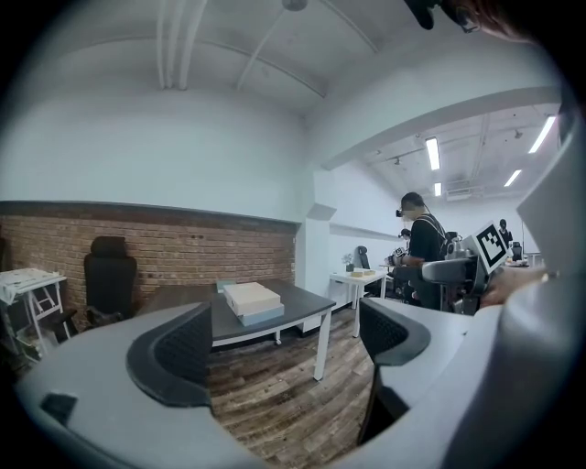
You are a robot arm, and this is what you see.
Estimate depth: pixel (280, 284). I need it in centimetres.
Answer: 134.1
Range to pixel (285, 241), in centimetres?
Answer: 165.9
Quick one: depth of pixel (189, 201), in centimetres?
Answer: 98.2
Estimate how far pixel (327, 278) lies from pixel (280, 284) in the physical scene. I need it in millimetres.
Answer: 715
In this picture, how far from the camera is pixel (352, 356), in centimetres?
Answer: 108.1
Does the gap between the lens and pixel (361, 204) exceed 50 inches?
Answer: Yes.
